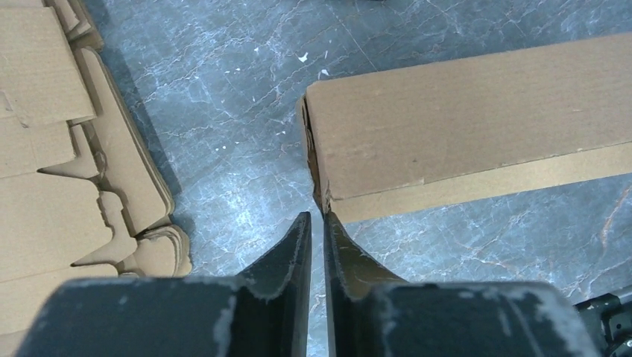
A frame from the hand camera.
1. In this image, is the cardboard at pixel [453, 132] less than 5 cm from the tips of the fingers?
no
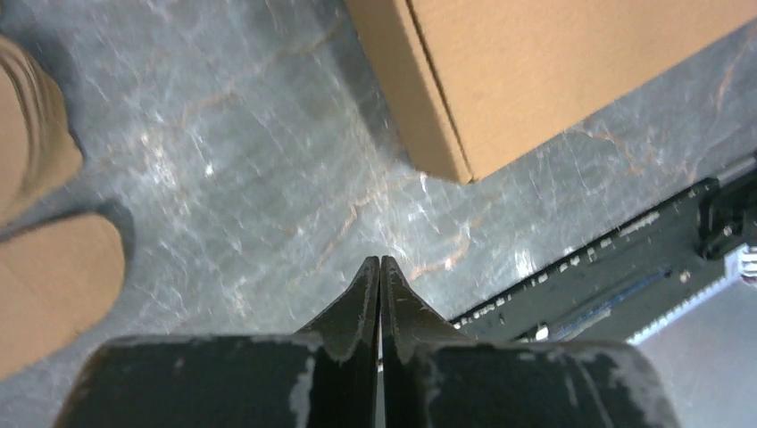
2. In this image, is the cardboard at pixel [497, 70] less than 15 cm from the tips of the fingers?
yes
